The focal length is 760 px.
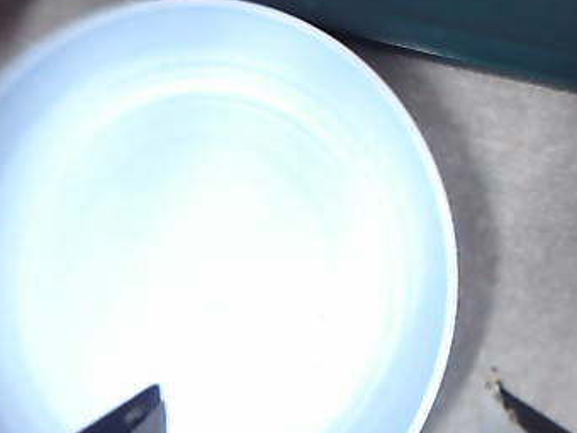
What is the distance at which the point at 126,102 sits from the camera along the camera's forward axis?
0.298 m

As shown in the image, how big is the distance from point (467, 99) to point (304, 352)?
105 mm

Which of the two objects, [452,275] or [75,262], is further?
[75,262]

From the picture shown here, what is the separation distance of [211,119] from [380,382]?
0.115m

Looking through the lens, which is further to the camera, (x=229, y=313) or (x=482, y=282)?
(x=229, y=313)

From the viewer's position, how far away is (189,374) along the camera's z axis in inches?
10.91

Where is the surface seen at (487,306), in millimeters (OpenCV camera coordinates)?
(67, 30, 254)

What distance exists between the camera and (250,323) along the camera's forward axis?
0.274m

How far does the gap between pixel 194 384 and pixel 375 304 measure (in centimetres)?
7.2

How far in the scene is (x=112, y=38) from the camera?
292mm

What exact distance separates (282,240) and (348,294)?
0.031 meters

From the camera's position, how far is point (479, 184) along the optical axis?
260 millimetres

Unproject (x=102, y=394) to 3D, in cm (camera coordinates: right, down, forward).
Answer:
(-6.9, 6.6, 28.5)

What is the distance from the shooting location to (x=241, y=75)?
0.938 ft

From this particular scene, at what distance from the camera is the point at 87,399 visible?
0.286m

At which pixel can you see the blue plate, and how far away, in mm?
(184, 279), 282 mm

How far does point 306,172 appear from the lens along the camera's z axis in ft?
0.905

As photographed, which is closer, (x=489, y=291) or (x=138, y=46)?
(x=489, y=291)
